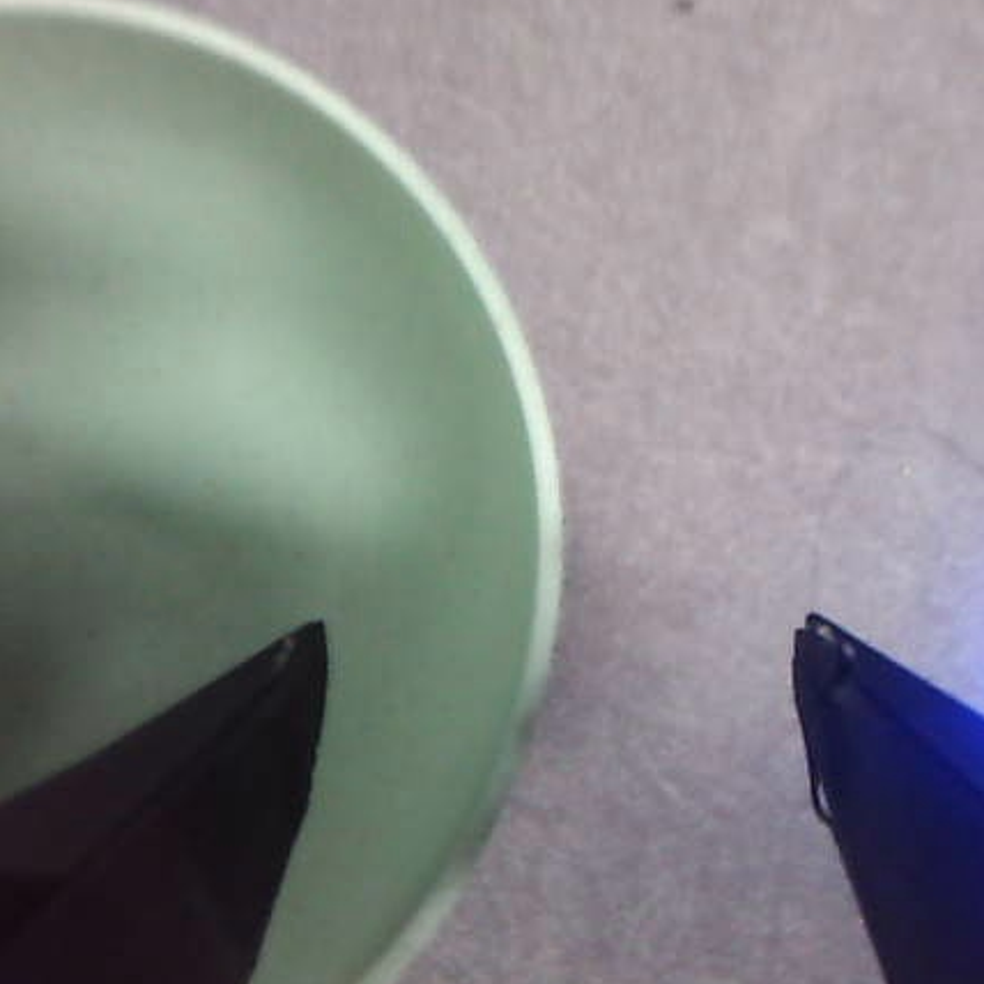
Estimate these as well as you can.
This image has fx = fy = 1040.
### Sideways, where's the green bowl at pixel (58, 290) compared to the fingertips (cm)?
Left: 9.9 centimetres

### What's the forward offset of the green bowl from the fingertips along the tool axis (cm)?
8.8 centimetres

### Per the end effector's camera, does it need to go up or down to point at the green bowl?
Up

